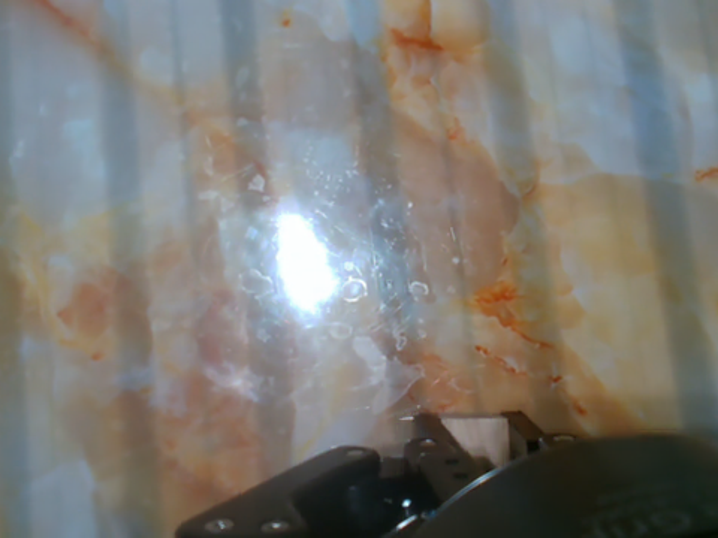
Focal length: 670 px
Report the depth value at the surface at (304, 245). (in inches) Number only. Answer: 9.1
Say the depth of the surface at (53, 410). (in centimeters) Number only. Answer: 23.0
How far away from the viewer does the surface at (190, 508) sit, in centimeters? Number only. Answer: 22.3
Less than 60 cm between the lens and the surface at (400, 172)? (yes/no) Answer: yes
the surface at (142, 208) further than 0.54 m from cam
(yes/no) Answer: no
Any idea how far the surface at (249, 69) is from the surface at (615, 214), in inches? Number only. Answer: 5.3
